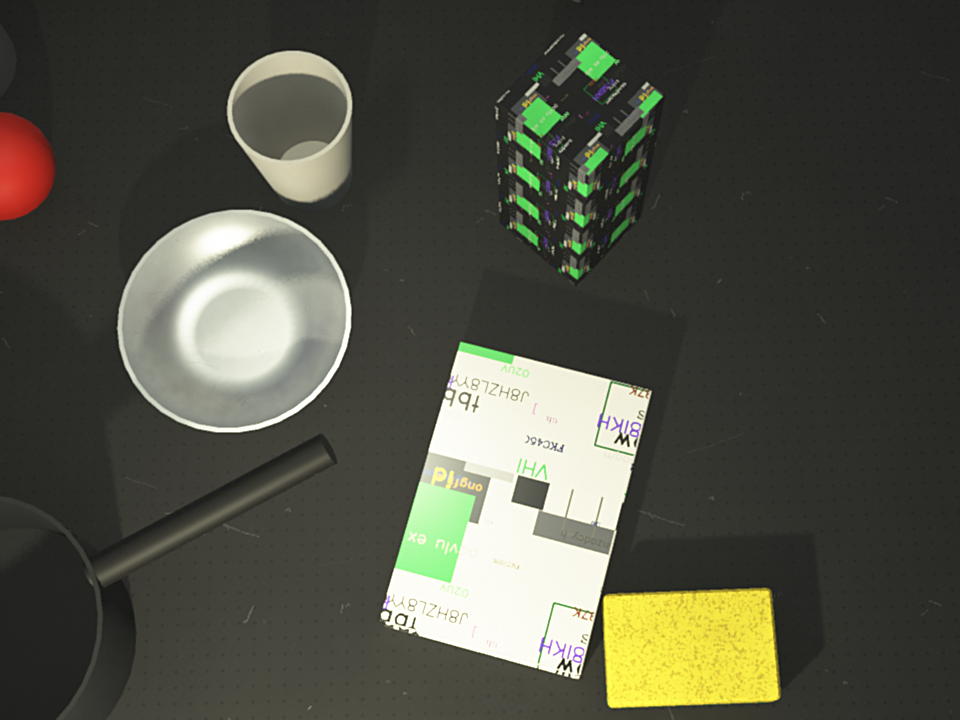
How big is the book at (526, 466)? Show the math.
Real span ~ 20.0 cm
Edge pixels: (479, 651), (552, 366)
Span in pixels = sqrt((552 - 479)**2 + (651 - 366)**2) = 294 px
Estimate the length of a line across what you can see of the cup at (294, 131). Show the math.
Real span ~ 8.2 cm
Edge pixels: (232, 131), (351, 131)
Span in pixels = 351 - 232 = 119 px
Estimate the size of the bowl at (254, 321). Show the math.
Real span ~ 16.3 cm
Edge pixels: (118, 321), (350, 321)
Span in pixels = 350 - 118 = 232 px
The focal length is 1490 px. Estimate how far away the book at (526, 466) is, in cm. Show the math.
Depth = focal length * real span / span in pixels = 1490 * 20.0 / 294 = 101.4 cm
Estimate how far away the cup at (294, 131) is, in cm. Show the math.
Depth = focal length * real span / span in pixels = 1490 * 8.2 / 119 = 102.7 cm
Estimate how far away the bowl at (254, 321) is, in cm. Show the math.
Depth = focal length * real span / span in pixels = 1490 * 16.3 / 232 = 104.7 cm
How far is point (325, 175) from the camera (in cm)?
103.2
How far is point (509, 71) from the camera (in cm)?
113.1
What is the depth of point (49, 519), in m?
0.945
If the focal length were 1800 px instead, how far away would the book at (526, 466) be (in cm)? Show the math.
Depth = focal length * real span / span in pixels = 1800 * 20.0 / 294 = 122.4 cm
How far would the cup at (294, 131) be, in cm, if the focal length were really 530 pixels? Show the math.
Depth = focal length * real span / span in pixels = 530 * 8.2 / 119 = 36.5 cm
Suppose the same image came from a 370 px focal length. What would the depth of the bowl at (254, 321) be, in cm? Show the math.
Depth = focal length * real span / span in pixels = 370 * 16.3 / 232 = 26.0 cm
